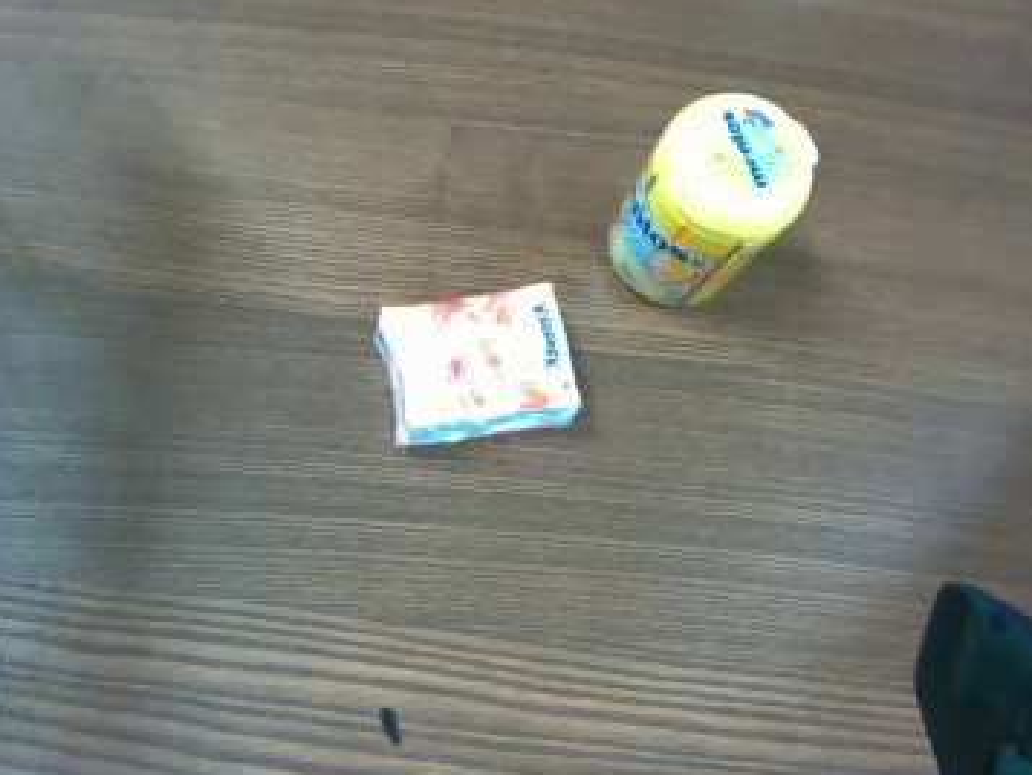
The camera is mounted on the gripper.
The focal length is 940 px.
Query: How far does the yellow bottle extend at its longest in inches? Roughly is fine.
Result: 4 in
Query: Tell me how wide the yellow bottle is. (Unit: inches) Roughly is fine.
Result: 2 in
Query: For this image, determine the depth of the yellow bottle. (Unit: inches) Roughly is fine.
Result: 13 in
